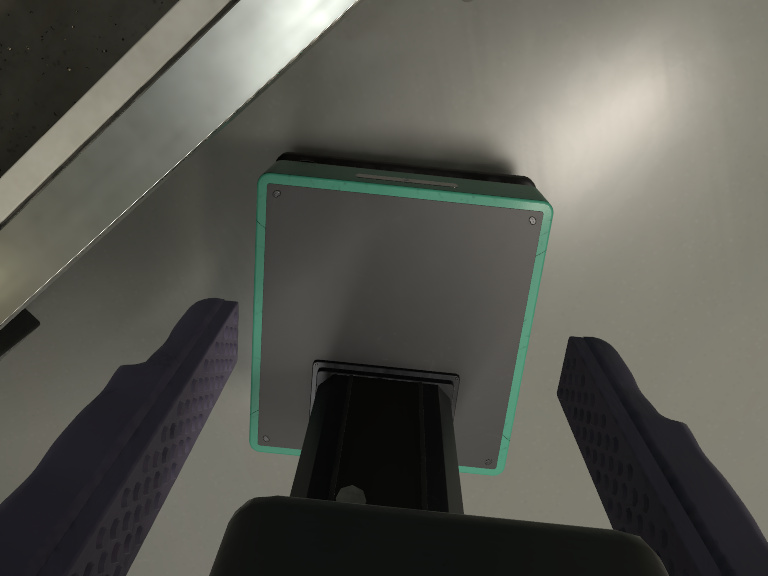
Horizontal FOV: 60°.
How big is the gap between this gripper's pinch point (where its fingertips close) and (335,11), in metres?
0.288

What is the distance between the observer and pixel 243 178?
44.45 inches

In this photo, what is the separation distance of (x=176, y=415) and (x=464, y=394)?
88.9 centimetres

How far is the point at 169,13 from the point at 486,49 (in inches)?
29.12

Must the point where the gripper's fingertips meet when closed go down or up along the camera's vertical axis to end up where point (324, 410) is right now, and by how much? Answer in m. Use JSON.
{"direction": "down", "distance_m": 0.144}

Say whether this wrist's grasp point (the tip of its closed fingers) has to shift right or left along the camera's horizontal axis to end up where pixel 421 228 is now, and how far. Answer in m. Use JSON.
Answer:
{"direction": "right", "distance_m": 0.046}

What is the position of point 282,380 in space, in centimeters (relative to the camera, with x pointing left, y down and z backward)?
(14.9, 13.6, -98.8)

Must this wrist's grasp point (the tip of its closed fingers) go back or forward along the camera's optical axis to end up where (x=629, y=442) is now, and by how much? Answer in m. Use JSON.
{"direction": "back", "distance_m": 0.047}

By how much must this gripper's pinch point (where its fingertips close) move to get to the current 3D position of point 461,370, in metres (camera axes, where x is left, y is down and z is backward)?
(-0.108, 0.104, -0.804)

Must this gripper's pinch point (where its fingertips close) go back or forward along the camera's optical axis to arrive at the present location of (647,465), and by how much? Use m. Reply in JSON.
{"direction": "back", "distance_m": 0.053}

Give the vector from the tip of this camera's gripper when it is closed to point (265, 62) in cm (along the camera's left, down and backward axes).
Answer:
(7.6, -15.1, -23.6)

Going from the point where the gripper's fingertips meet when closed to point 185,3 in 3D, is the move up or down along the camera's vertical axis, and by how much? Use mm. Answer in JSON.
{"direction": "up", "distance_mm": 182}

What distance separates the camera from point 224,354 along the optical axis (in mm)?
154

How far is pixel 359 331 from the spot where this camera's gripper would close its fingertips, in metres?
0.790

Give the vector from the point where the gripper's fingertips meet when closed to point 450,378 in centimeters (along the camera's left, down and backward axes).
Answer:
(-9.2, 11.6, -80.1)

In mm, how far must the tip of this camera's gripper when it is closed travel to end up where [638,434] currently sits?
62

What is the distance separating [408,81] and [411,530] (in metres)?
1.076

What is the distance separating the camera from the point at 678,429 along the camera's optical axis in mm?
126

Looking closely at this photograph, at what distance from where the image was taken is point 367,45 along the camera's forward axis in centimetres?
104.9

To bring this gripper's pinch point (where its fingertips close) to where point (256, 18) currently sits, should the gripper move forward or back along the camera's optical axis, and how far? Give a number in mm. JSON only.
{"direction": "forward", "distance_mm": 228}
